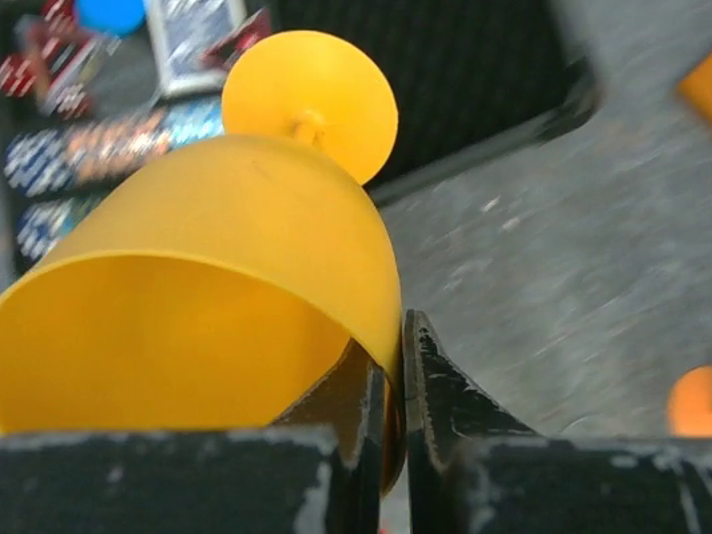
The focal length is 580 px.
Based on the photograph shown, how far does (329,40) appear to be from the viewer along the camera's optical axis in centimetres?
23.7

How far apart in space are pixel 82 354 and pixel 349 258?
7.0cm

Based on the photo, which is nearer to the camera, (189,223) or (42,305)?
(189,223)

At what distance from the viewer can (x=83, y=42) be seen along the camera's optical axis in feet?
1.441

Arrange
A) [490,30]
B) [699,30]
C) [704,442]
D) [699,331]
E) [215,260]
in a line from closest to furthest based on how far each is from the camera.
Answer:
1. [704,442]
2. [215,260]
3. [490,30]
4. [699,331]
5. [699,30]

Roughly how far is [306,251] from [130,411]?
0.070 m

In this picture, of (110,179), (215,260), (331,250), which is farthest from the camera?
(110,179)

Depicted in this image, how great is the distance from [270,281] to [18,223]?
1.259 ft

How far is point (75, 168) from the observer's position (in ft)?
1.375

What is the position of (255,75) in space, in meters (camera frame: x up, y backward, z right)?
(0.081, -0.245, -0.041)

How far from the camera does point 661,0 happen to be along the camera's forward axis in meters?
0.525

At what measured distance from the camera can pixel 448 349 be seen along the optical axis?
469 mm

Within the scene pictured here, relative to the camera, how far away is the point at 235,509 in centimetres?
3.2

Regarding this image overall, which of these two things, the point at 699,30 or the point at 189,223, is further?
the point at 699,30

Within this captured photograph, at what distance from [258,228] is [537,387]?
40.7 cm

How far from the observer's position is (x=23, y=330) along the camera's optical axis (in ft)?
0.411

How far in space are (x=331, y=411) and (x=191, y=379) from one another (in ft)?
0.288

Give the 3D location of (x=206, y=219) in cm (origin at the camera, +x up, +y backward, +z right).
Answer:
(0.9, -11.0, -2.7)

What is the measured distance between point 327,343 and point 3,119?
0.378 metres

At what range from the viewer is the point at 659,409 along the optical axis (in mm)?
466

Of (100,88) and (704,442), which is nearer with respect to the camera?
(704,442)

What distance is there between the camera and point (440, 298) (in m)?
0.476

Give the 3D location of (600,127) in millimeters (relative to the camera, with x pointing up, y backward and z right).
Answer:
(127, -503, 223)
